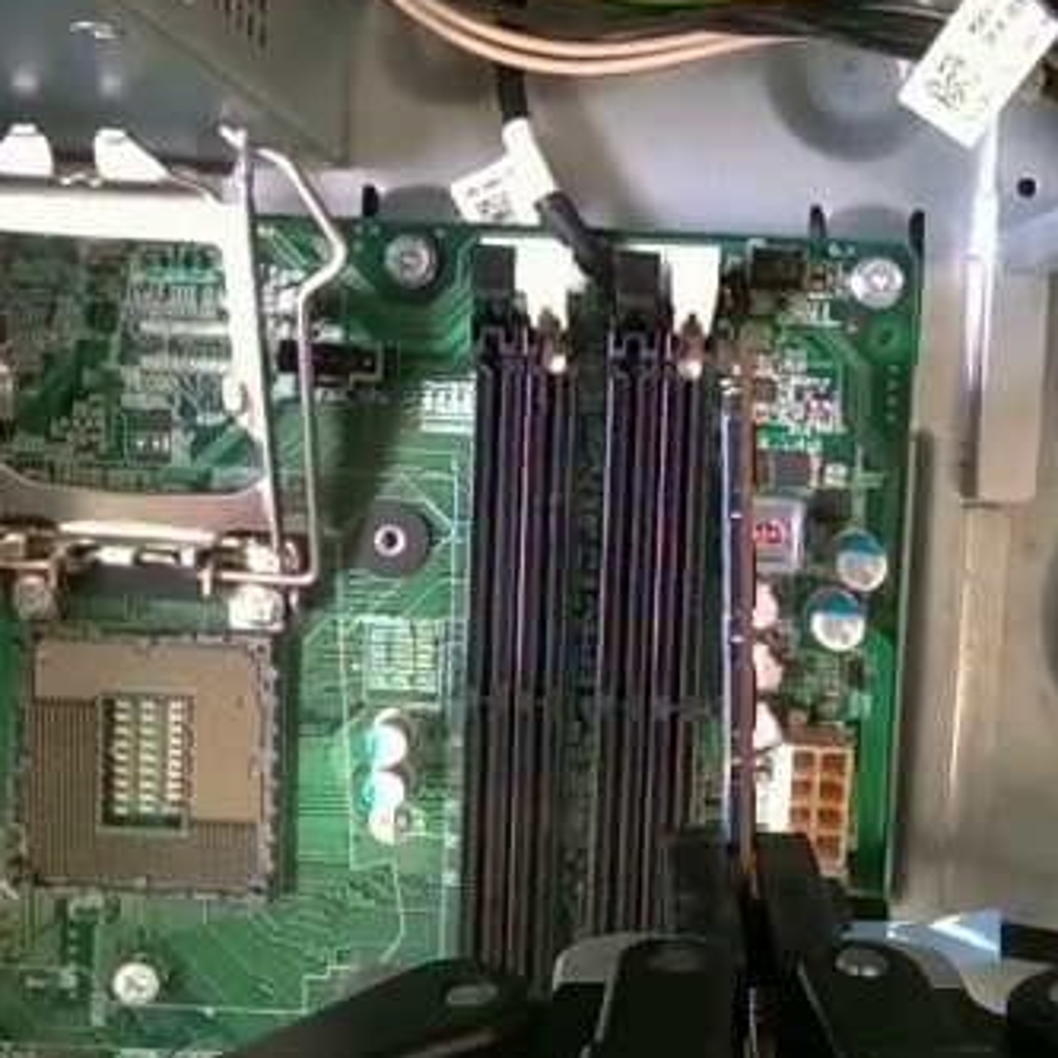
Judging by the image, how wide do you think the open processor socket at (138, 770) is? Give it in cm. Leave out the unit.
4.0
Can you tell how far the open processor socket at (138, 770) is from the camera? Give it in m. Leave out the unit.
0.198
